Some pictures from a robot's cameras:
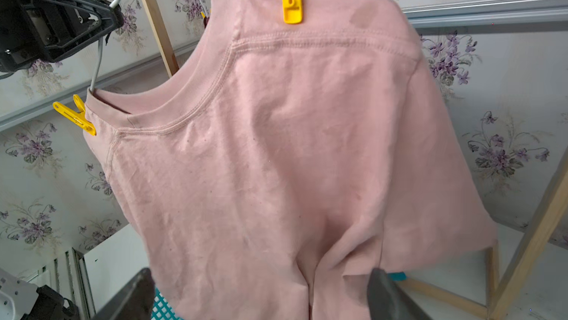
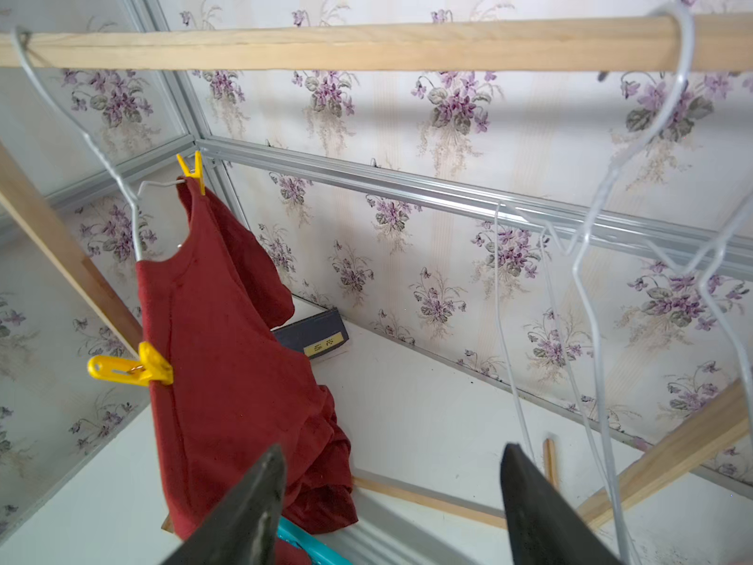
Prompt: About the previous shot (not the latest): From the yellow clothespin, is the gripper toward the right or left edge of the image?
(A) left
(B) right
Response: (B)

